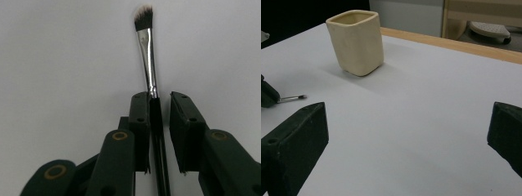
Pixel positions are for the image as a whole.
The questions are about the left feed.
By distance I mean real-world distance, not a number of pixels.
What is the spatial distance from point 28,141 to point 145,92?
78mm

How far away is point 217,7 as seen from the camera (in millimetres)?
106

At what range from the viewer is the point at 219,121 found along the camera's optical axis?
10.8 centimetres

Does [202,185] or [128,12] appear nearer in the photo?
[202,185]

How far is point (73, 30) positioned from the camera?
0.11 m

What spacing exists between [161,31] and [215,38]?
3.3 centimetres

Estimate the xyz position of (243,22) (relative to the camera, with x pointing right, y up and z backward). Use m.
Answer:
(0.069, 0.046, -0.105)

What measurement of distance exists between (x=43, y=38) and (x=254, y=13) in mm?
129

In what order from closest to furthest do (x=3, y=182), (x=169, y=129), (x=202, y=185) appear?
(x=202, y=185)
(x=169, y=129)
(x=3, y=182)

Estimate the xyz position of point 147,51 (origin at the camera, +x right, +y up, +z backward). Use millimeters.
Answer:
(10, 28, -108)

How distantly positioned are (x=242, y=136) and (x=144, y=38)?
0.278ft

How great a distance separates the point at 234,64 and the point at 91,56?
87 millimetres

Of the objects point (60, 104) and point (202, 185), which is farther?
point (60, 104)

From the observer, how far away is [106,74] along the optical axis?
0.11 m

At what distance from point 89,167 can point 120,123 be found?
0.03 meters

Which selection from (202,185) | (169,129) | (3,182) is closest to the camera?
(202,185)

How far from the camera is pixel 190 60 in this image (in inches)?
4.25

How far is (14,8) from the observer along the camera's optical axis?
0.371 feet

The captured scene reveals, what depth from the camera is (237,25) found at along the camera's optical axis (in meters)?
0.11

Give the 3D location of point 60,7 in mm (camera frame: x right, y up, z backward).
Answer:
(-42, 55, -112)

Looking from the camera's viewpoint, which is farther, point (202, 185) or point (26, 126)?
point (26, 126)

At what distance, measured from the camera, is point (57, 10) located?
0.367 feet

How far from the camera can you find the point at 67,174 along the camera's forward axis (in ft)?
0.18
